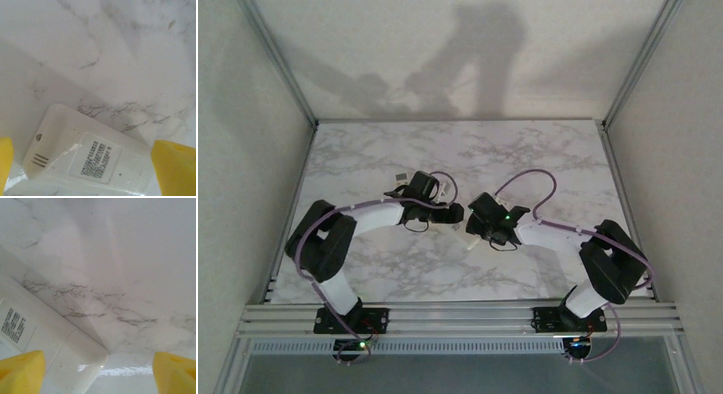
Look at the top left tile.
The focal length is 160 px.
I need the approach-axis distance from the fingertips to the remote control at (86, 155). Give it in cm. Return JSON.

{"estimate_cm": 1.2}

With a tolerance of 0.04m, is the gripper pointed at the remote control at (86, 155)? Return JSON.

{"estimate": true}

